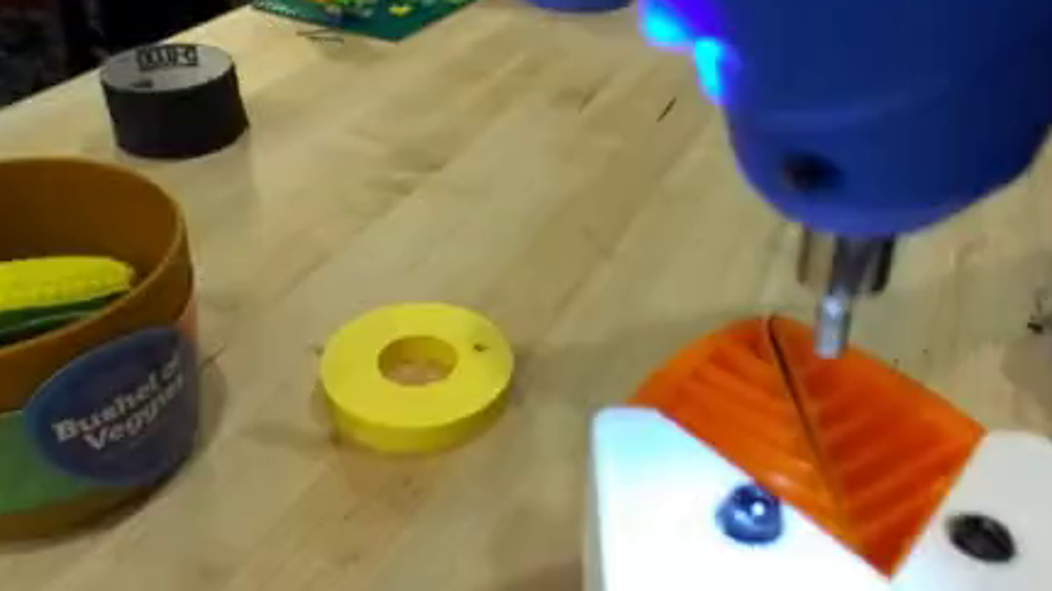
Of the yellow corn vegetable at pixel (3, 301) and the brown bucket at pixel (23, 426), the lower depth value goes to the brown bucket.
Of the black tape roll at pixel (176, 101) and the round yellow disc at pixel (416, 374), the lower depth value goes to the round yellow disc.
To fit around the black tape roll at pixel (176, 101), the fingers should spread 0.083 m.
The estimated distance from the black tape roll at pixel (176, 101) to the yellow corn vegetable at pixel (3, 301) is 0.260 m.
